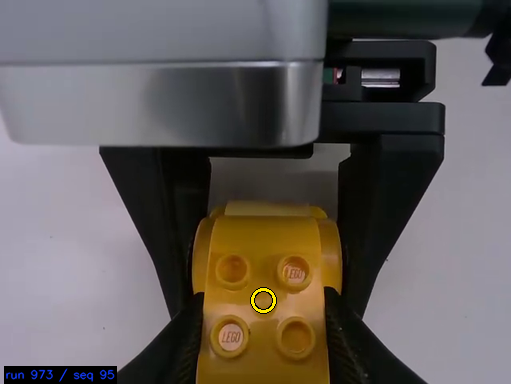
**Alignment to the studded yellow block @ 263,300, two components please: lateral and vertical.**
left: 0 mm / up: 11 mm

